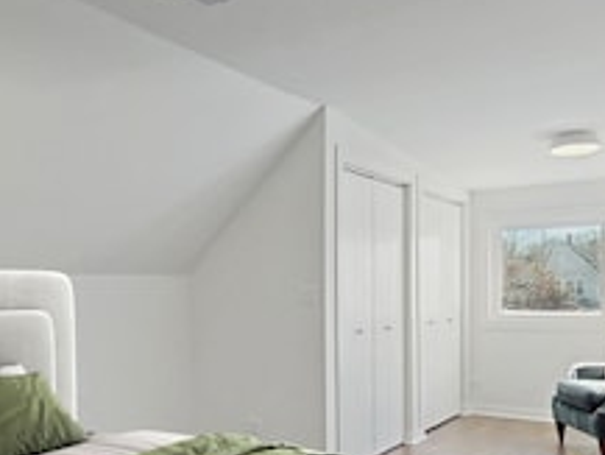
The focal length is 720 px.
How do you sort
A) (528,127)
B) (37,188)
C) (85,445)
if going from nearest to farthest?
(85,445)
(37,188)
(528,127)

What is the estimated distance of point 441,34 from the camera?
3.31 m

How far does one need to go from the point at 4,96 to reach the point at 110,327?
1.85m

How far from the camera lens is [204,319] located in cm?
492

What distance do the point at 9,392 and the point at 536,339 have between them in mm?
5543

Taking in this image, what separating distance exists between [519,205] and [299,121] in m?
3.54

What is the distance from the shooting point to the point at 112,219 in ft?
12.7

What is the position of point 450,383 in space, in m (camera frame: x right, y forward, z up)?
(1.28, 6.94, -1.47)

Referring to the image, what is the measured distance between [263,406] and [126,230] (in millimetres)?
1480

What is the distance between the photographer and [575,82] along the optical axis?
4.09 m

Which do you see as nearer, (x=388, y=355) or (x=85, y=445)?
(x=85, y=445)

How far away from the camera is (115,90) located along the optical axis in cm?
322

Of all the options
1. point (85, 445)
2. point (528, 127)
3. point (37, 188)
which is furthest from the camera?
point (528, 127)

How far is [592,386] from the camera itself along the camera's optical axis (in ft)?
18.2

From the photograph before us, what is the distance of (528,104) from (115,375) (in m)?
2.86

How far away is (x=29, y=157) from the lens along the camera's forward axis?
3.11 metres

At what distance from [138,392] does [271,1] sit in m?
2.59

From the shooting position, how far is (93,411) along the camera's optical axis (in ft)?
13.1

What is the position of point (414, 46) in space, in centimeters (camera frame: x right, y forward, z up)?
(45, 342, 79)

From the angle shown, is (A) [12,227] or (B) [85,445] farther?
(A) [12,227]

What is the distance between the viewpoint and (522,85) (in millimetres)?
4102

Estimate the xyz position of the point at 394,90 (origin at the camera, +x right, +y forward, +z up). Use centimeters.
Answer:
(44, 412, 72)

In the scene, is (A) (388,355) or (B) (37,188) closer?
(B) (37,188)
